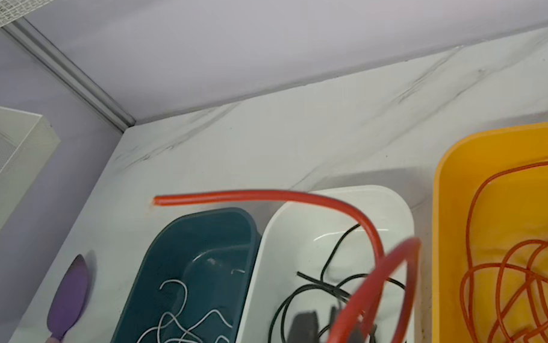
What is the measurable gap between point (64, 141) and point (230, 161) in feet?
1.252

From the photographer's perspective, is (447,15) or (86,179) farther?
(86,179)

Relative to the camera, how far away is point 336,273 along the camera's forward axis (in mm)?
452

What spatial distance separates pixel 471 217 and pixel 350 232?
129 mm

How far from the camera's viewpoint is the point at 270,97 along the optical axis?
68.7 cm

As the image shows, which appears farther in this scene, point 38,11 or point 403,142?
point 38,11

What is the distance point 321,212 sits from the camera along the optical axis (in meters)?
0.457

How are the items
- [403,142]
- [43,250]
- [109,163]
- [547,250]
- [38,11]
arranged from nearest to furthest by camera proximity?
[547,250] → [403,142] → [38,11] → [43,250] → [109,163]

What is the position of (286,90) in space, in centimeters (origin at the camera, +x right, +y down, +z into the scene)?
(2.2, -13.1, 67.7)

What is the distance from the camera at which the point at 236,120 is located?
70.4 cm

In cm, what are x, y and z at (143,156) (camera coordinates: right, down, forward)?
(-24.0, -3.3, 80.2)

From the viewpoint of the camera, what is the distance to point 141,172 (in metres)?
0.774

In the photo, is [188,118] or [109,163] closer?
[188,118]

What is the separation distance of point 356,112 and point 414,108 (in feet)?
0.274

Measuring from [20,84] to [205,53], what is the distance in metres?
0.343

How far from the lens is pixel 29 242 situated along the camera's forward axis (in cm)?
78.3

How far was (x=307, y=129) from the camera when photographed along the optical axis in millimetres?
596

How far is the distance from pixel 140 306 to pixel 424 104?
1.345ft

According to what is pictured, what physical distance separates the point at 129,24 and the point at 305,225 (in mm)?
466

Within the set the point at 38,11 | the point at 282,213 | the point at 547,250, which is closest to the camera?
the point at 547,250

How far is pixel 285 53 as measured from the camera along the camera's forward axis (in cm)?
64.8

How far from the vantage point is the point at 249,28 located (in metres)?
0.629

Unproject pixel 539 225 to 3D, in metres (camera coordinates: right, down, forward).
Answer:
(0.243, 0.045, 0.358)
